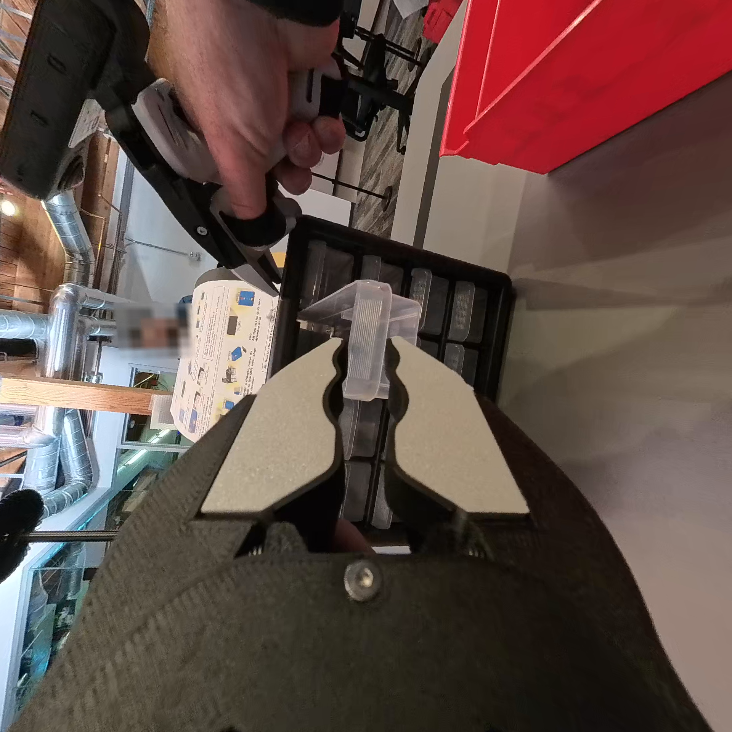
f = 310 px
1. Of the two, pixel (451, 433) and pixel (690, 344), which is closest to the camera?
pixel (451, 433)
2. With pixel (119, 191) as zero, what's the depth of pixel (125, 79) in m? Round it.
-3.6
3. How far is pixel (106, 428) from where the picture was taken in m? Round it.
3.5
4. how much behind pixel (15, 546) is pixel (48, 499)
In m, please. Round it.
1.3
